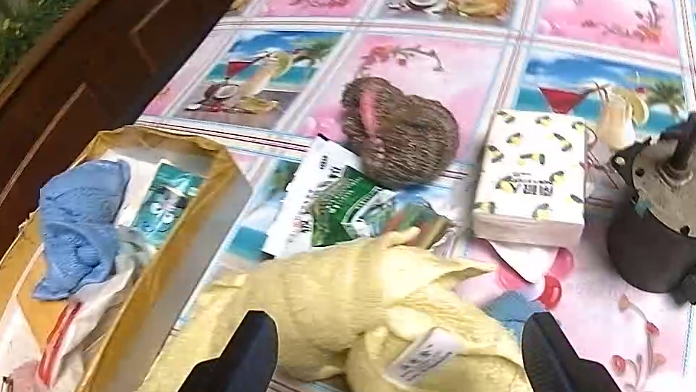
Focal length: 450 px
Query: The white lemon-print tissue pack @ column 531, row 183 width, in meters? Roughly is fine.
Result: 0.05 m.
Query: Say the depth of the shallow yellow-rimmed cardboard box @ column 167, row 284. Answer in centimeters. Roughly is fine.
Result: 22 cm.
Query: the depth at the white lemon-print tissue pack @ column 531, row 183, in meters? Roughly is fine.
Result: 0.20 m.
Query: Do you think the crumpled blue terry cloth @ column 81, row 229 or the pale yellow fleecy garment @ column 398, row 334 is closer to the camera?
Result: The pale yellow fleecy garment.
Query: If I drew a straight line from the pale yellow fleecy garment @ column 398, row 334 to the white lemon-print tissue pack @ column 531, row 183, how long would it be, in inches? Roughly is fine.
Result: 4 in.
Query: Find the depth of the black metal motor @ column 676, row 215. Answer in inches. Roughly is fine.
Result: 6 in.
